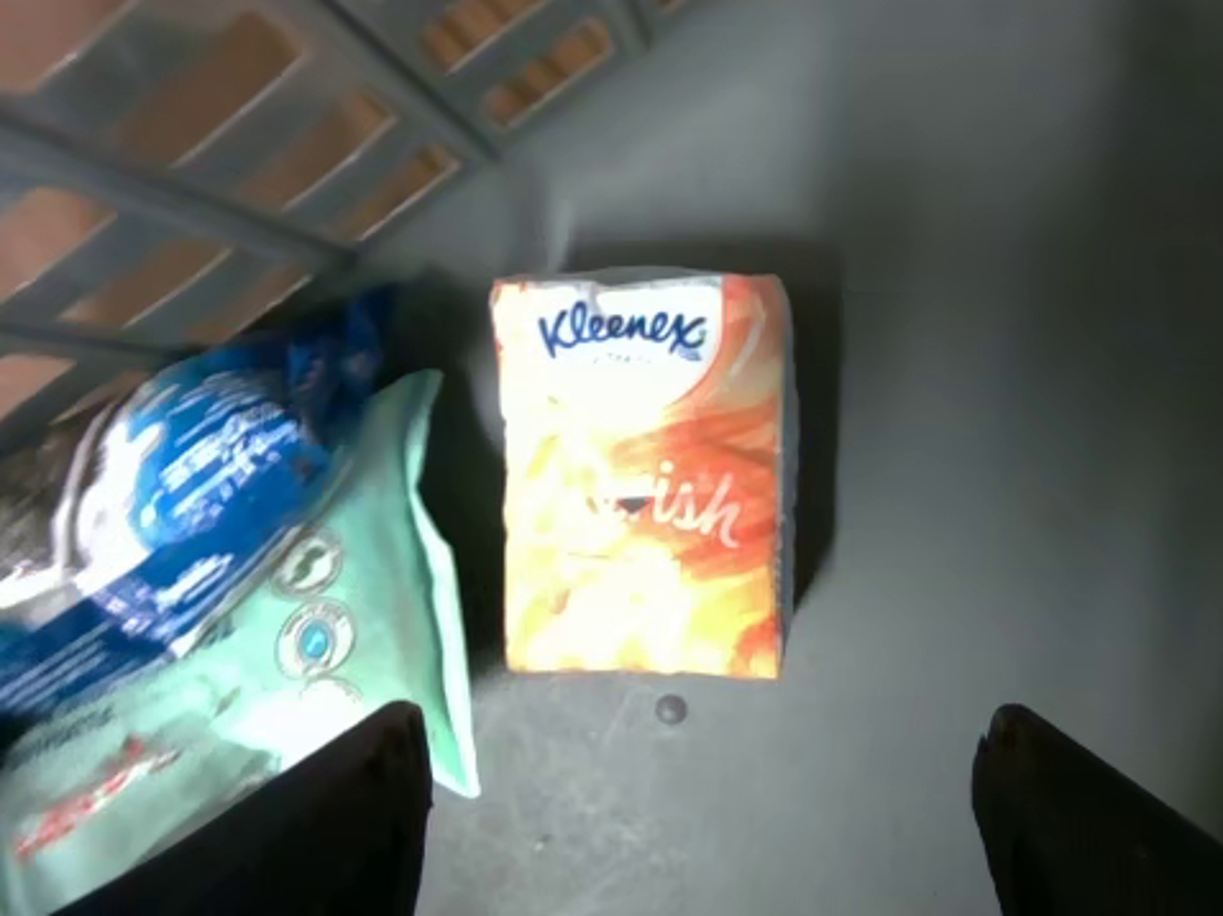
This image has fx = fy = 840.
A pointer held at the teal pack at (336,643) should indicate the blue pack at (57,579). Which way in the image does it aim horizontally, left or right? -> left
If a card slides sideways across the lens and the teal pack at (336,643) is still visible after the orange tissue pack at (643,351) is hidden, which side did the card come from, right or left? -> right
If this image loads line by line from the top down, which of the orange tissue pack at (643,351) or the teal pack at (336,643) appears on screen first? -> the orange tissue pack
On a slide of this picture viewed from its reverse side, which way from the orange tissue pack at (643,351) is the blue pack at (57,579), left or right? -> right
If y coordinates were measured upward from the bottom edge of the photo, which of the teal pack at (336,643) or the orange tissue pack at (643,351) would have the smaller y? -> the teal pack
